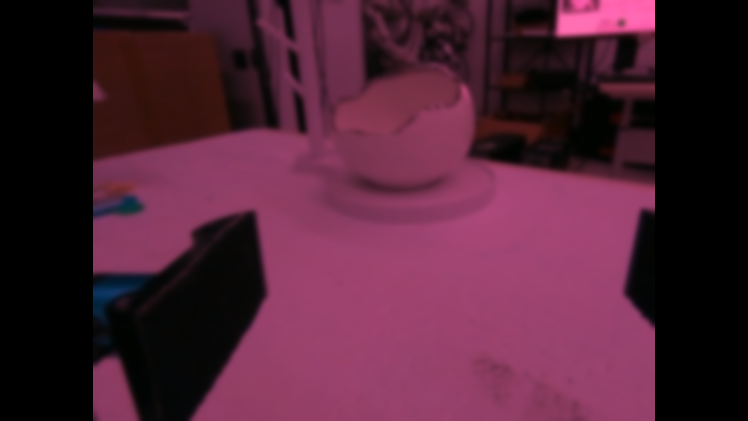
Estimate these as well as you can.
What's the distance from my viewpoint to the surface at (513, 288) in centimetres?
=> 21.4 cm from the camera.
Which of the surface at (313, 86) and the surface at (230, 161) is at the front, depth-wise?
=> That's the surface at (313, 86).
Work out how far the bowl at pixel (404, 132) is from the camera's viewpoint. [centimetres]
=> Approximately 29.4 cm.
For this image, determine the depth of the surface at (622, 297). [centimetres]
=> Approximately 19.7 cm.
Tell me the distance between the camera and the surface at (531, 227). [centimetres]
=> It's roughly 28.6 cm from the lens.
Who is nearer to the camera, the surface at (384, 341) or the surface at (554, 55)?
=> The surface at (384, 341) is the nearer one.
